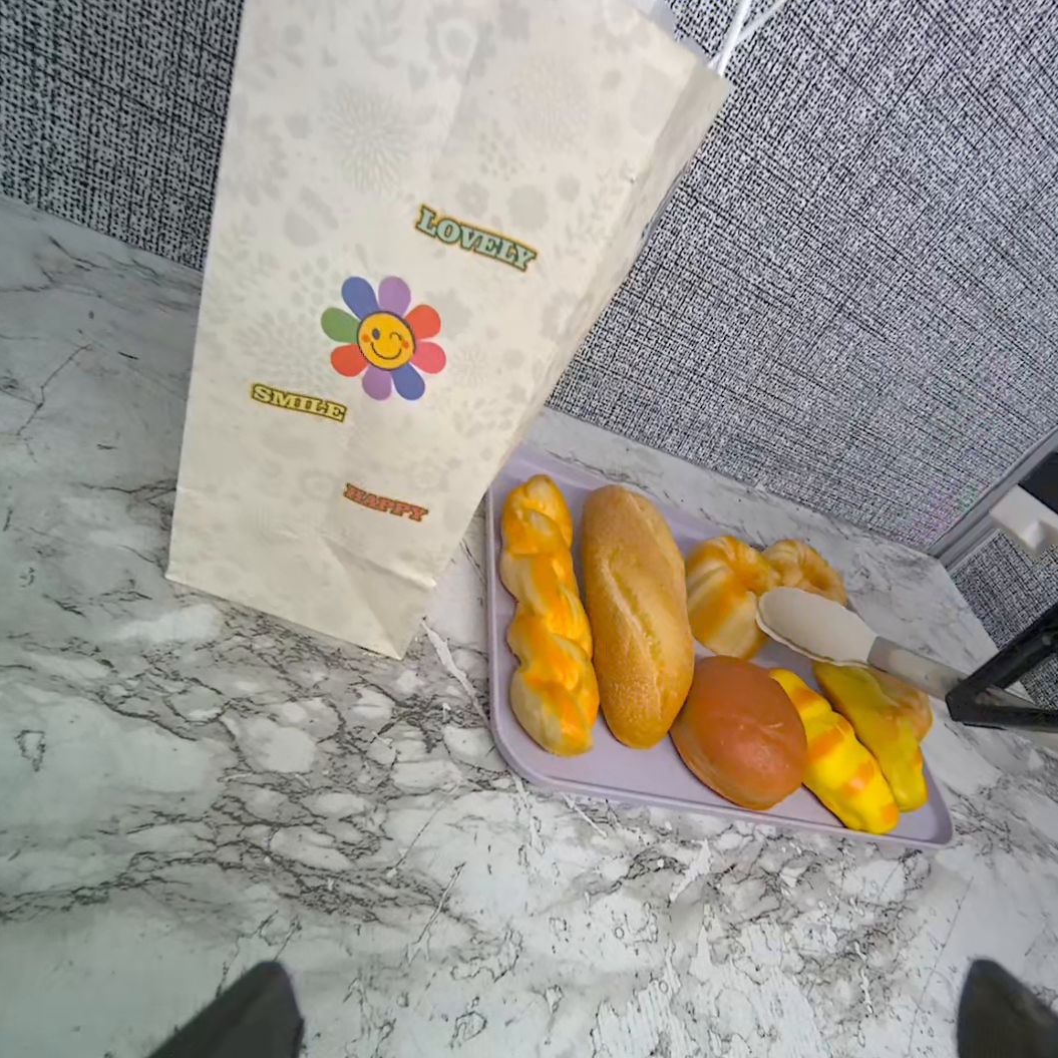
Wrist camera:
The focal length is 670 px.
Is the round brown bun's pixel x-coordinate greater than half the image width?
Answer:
yes
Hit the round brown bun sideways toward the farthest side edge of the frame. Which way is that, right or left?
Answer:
left
